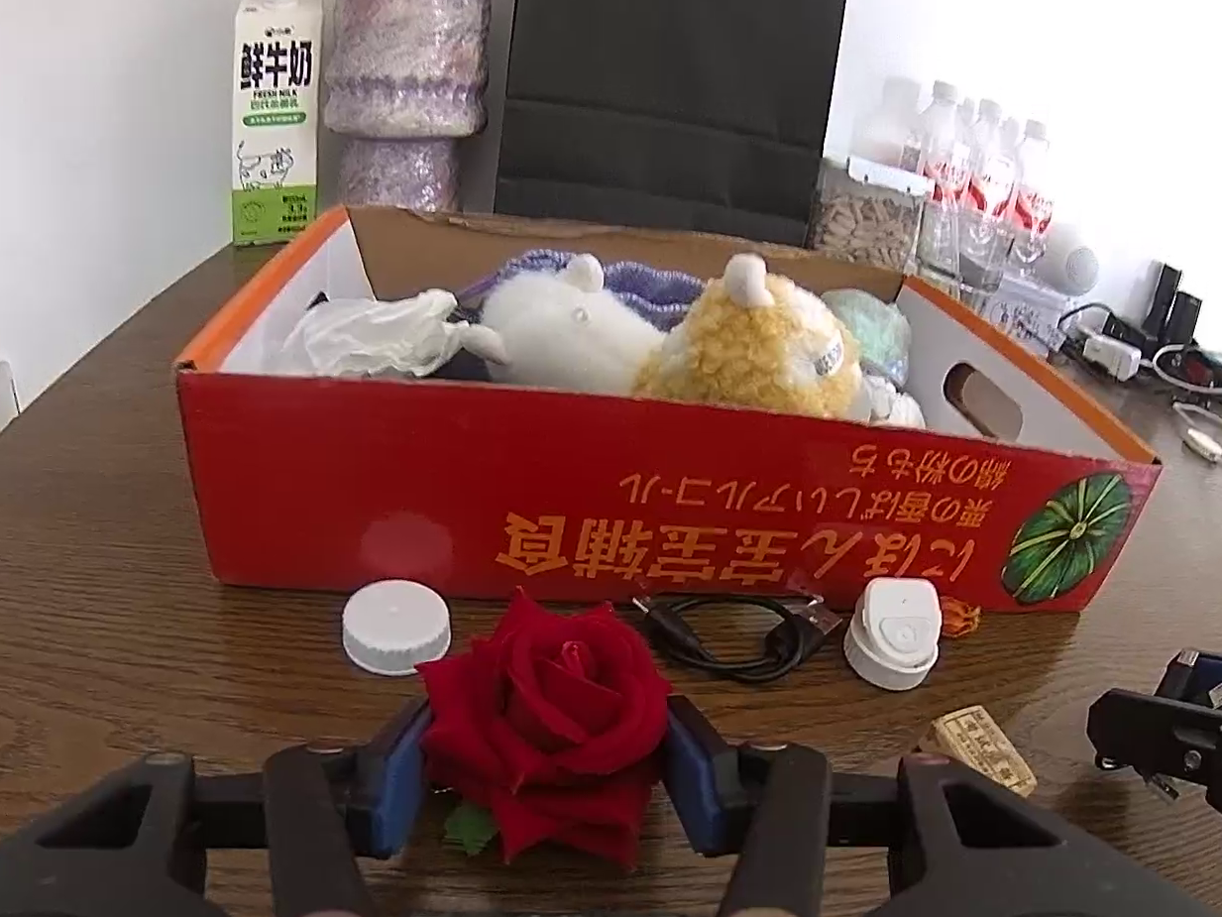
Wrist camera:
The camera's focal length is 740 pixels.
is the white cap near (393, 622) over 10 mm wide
Yes
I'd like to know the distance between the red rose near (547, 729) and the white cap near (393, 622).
It comes to 74 mm.
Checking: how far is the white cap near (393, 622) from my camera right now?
I'd say 197 mm.
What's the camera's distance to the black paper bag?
Maybe 471 mm.
